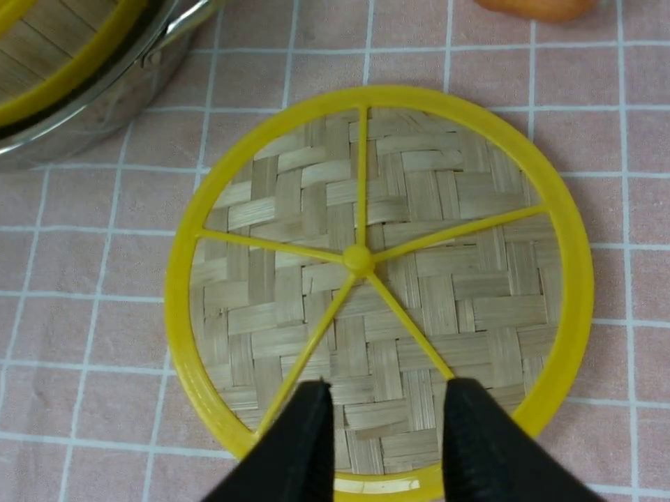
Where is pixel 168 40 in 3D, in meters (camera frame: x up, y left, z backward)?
(0.110, 0.086, -0.338)

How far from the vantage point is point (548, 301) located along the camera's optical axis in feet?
0.993

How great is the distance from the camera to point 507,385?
292mm

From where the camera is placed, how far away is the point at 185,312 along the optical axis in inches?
13.40

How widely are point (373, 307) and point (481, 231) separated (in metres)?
0.066

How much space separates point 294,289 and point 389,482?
0.339 ft

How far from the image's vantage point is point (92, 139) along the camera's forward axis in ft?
1.262

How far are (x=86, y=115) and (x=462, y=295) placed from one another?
217 mm

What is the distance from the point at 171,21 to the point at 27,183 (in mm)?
151

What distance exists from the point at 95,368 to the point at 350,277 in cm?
15.9

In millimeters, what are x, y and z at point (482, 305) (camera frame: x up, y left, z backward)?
(-26, -72, -304)

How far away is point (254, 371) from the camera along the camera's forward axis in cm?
31.9

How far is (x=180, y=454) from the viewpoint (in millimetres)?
338

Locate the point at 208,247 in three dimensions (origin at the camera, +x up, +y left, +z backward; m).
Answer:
(0.002, 0.069, -0.348)

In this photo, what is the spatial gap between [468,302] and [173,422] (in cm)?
17.0

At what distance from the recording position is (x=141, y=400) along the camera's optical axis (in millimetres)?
351

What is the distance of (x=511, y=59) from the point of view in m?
0.364

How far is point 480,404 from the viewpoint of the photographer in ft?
0.333
